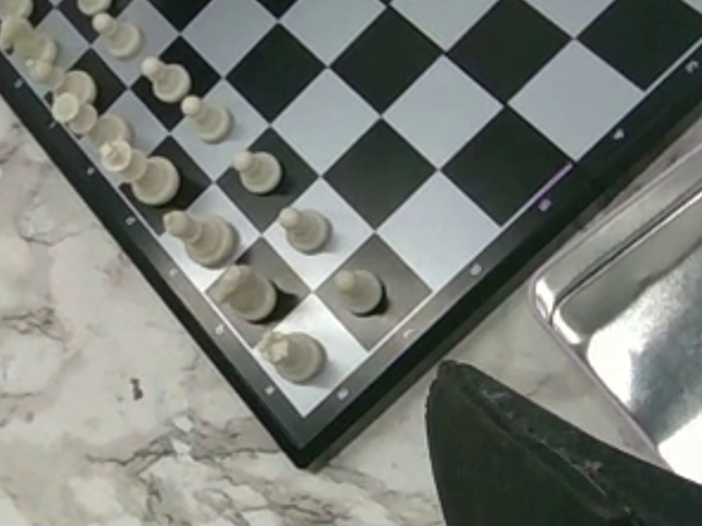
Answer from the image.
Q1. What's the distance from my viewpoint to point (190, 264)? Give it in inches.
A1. About 15.9 inches.

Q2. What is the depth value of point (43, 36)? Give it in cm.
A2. 44.4 centimetres, roughly.

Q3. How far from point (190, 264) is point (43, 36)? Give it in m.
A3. Around 0.132 metres, point to point.

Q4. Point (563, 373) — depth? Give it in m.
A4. It's roughly 0.369 metres from the lens.

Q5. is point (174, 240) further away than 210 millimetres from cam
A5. Yes.

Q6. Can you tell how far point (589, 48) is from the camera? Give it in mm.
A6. Its depth is about 375 millimetres.

